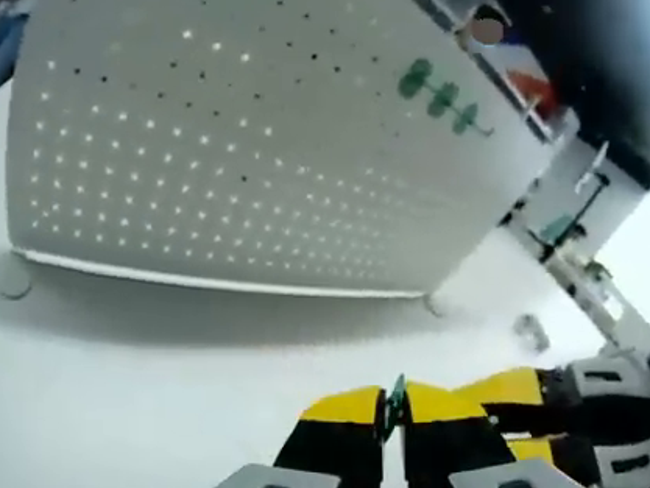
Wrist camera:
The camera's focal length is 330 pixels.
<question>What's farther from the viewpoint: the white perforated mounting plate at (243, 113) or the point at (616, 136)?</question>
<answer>the point at (616, 136)</answer>
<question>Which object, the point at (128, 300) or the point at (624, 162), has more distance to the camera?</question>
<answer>the point at (624, 162)</answer>
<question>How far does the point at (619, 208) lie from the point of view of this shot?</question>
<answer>3.50m</answer>
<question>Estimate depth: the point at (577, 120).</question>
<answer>3.77m</answer>
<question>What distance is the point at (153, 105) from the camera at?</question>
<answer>0.22m</answer>
